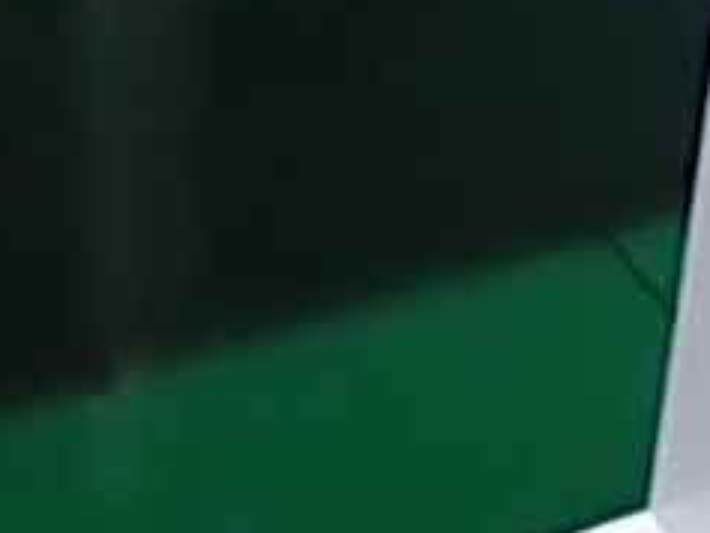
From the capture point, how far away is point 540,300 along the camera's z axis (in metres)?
0.570

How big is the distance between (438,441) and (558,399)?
0.035 metres

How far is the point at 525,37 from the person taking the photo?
800 millimetres

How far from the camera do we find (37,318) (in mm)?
947

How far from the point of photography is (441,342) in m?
0.575

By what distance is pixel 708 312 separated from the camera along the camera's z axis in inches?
17.80

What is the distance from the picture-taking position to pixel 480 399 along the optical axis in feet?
1.913

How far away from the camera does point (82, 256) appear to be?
923mm

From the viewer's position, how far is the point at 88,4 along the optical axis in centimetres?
83.0

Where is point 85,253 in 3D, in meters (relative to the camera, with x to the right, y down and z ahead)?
(-0.120, -0.006, 0.922)

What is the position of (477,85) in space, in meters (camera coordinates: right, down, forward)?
(0.047, -0.070, 0.816)

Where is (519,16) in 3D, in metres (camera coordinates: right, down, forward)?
(0.062, -0.095, 0.796)

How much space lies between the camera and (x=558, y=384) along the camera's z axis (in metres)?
0.580
